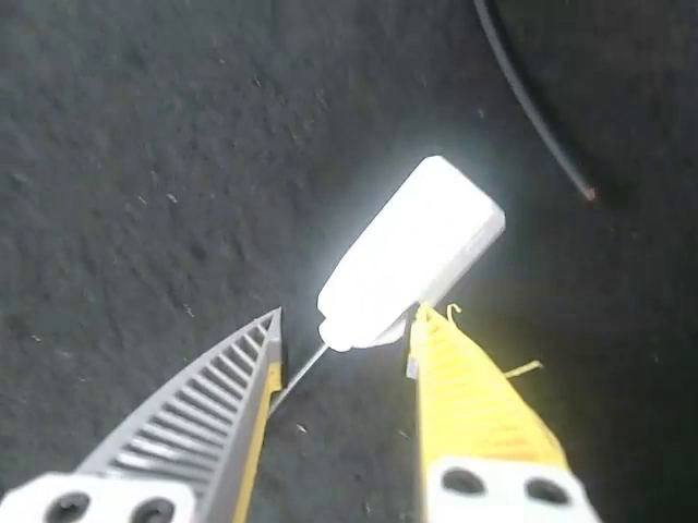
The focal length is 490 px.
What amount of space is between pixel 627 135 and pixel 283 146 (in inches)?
3.88

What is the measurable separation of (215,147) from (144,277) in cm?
4.9

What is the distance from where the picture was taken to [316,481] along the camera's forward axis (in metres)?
0.160

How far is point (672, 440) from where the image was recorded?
0.141 metres

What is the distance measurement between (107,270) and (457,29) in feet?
0.440

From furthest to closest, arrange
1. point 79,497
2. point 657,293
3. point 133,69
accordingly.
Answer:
point 133,69
point 657,293
point 79,497

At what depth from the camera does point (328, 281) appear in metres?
0.139

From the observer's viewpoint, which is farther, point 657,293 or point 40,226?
point 40,226

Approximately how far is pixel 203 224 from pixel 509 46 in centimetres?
10.6

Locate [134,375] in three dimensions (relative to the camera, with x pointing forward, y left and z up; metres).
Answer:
(0.168, 0.068, -0.041)

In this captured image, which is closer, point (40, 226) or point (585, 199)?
point (585, 199)

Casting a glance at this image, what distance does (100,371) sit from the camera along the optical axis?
0.558 ft

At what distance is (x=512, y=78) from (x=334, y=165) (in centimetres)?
5.6

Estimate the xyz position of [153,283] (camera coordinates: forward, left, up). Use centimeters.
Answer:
(16.5, 6.1, -1.0)

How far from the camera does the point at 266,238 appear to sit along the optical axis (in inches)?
6.20

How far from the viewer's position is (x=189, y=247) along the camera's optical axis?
16.2 cm

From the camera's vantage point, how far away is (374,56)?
14.8 cm

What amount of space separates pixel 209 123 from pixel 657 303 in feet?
0.467

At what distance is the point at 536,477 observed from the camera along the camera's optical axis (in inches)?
2.93

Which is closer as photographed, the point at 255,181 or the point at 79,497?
the point at 79,497

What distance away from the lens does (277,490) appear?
0.162 meters

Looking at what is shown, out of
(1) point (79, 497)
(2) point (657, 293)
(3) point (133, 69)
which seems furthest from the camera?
(3) point (133, 69)

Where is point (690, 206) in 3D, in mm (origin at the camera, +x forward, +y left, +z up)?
(136, -97, 13)
